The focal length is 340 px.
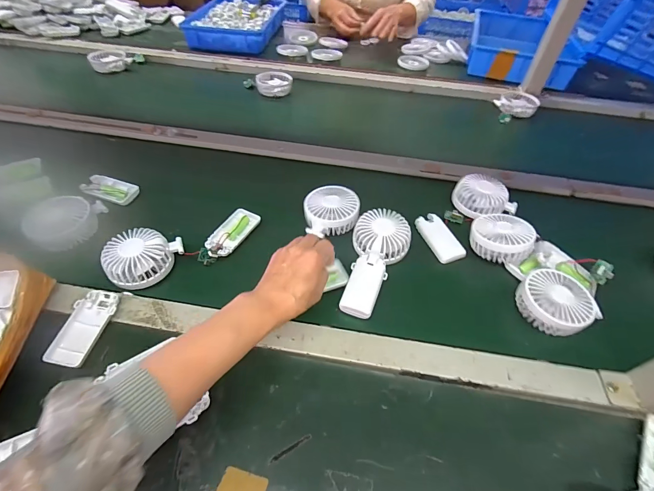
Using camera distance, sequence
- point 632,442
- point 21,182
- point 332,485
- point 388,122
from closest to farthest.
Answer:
point 332,485, point 632,442, point 21,182, point 388,122

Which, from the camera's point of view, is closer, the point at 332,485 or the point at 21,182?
the point at 332,485

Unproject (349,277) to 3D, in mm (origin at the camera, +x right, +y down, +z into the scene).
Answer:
(33, 45, 481)

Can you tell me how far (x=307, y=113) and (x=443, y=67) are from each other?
461 millimetres

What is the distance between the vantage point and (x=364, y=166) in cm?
69.3

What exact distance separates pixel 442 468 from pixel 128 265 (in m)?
0.46

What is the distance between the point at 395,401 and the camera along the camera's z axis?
1.285 ft

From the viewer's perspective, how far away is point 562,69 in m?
0.88

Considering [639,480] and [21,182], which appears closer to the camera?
[639,480]

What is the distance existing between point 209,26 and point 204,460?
1098 mm

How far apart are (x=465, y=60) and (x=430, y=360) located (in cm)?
92.1

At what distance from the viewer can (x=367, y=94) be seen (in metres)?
0.92

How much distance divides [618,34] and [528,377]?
92.8 cm

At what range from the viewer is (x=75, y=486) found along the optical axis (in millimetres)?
214

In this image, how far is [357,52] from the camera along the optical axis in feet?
3.33

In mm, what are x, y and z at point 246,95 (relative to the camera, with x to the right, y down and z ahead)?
(-215, -398, 892)

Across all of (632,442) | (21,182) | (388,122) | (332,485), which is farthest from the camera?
(388,122)

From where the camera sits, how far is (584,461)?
0.36 meters

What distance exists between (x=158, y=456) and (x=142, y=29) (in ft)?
3.95

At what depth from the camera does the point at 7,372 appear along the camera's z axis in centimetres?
36.9

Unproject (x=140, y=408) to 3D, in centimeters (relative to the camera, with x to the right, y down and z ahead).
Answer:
(-14.0, 12.2, 25.2)

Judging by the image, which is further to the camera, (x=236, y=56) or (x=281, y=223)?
(x=236, y=56)

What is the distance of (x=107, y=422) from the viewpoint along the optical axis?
0.23 metres
